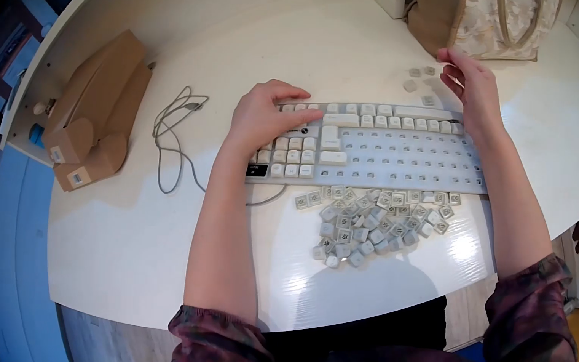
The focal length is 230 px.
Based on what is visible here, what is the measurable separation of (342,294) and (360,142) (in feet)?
0.634

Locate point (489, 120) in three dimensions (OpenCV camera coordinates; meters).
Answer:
(0.223, -0.073, 0.185)

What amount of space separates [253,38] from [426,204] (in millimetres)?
433

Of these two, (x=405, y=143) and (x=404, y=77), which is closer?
(x=405, y=143)

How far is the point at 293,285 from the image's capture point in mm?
270

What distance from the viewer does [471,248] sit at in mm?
223

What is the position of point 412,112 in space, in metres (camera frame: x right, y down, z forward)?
(0.168, -0.098, 0.282)

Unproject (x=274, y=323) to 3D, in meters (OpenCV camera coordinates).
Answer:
(-0.022, 0.180, 0.258)

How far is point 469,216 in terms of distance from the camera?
23.5cm

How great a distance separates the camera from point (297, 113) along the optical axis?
11.55 inches

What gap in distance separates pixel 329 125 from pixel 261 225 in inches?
6.34

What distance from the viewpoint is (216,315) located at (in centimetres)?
21.5

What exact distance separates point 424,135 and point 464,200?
0.104 meters

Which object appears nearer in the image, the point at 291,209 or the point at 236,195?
the point at 236,195

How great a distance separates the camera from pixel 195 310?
0.216 meters

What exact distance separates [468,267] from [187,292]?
1.146 ft

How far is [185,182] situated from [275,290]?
220mm

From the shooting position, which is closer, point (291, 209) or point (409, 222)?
point (409, 222)

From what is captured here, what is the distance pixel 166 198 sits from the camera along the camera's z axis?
0.358m

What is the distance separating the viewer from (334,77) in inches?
13.63

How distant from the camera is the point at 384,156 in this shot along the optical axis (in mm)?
279
